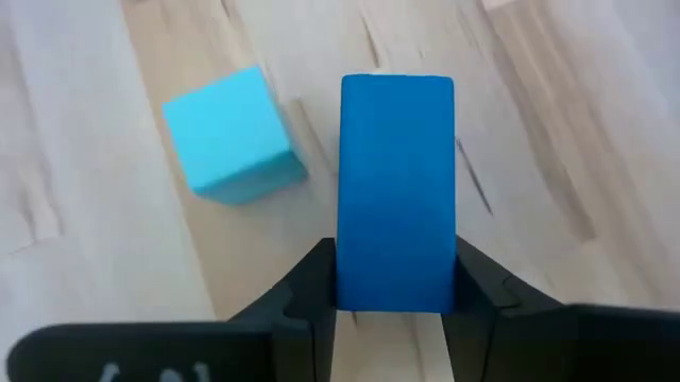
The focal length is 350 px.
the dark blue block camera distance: 3.1 inches.
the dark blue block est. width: 1.0 inches.
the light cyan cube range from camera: 3.5 inches.
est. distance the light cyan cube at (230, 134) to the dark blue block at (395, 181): 1.8 inches.
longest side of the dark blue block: 2.1 inches.
